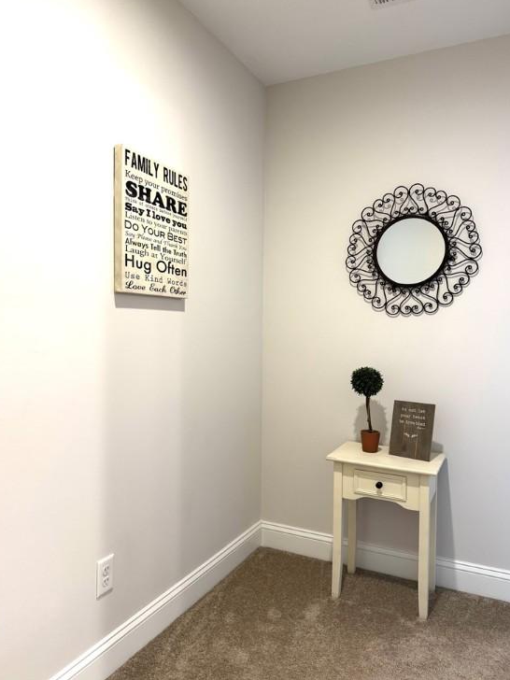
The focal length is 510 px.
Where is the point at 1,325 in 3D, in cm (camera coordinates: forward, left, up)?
(134, 66, 4)

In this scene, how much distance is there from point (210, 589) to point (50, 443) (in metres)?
1.18

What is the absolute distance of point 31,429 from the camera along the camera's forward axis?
4.71 feet

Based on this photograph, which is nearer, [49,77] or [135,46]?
[49,77]

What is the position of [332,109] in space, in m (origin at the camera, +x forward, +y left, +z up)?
(2.53, -0.38, 1.15)

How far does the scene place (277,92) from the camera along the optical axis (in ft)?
8.73

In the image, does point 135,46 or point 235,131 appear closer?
point 135,46

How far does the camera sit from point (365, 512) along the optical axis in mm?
2503

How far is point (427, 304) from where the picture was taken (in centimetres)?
234

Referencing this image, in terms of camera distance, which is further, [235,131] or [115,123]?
[235,131]

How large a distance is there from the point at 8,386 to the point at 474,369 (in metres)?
1.86

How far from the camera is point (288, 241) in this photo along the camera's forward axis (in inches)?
104

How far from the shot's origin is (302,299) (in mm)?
2623

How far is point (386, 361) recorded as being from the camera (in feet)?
8.03

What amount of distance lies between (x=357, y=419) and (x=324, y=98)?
1609mm

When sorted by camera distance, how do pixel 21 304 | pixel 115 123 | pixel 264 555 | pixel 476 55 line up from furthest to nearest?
pixel 264 555 > pixel 476 55 > pixel 115 123 > pixel 21 304

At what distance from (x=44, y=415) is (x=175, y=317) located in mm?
693

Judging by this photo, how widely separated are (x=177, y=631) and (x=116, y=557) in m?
0.45

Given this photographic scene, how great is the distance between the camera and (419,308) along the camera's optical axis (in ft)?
7.71

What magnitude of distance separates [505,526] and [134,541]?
158 cm

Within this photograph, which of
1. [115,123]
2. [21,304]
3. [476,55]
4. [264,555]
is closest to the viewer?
[21,304]

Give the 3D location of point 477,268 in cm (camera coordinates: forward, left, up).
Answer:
(223, -98, 31)

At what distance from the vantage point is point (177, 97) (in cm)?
201
